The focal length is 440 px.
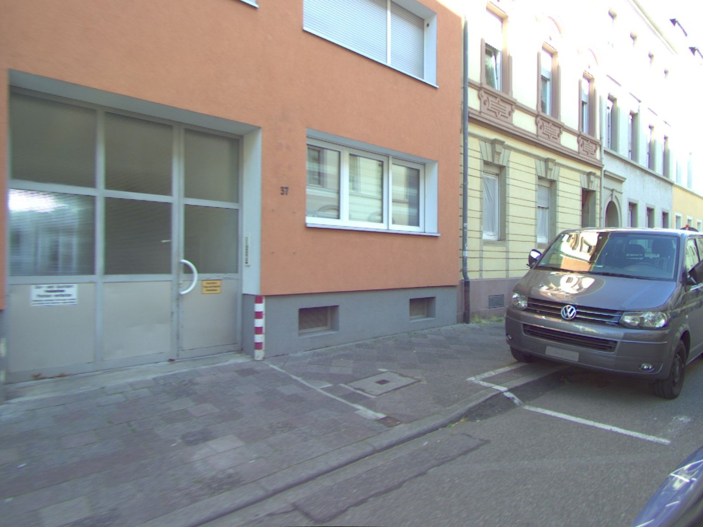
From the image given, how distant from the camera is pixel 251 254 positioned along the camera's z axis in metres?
6.05

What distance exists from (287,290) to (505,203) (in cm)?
660

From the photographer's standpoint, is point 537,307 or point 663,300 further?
point 537,307

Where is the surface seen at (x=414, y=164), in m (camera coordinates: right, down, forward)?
(1.22, -1.85, 8.53)

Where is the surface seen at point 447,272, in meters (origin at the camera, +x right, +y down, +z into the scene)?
(1.91, 0.16, 8.75)

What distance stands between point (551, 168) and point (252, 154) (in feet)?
29.5

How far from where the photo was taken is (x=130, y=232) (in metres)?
5.08

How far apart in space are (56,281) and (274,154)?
3011 millimetres

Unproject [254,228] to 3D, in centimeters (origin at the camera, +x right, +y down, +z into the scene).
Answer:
(-134, -47, 598)

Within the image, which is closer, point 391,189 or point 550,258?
point 550,258

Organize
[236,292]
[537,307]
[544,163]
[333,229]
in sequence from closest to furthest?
[537,307], [236,292], [333,229], [544,163]

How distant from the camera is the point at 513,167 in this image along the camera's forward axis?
35.1ft

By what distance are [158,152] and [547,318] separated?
7.40m

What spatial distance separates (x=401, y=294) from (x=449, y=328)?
128 cm

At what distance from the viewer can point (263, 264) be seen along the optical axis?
5891 mm

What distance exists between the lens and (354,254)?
704 centimetres

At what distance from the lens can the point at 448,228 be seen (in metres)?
8.76

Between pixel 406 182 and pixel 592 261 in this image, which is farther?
pixel 406 182

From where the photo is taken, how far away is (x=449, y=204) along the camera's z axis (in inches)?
343

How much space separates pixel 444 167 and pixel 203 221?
4.68 m

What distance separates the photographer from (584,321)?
16.6 feet

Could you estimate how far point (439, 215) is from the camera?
855 centimetres

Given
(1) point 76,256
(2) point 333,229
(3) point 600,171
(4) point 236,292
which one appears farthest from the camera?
(3) point 600,171
